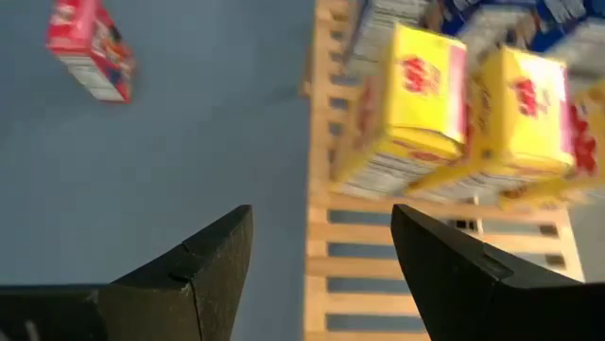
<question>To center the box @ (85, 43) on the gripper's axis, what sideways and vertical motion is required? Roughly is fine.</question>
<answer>Shift it 24 centimeters left and 7 centimeters up.</answer>
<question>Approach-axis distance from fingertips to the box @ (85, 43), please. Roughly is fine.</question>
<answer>About 26 centimeters, forward only.</answer>
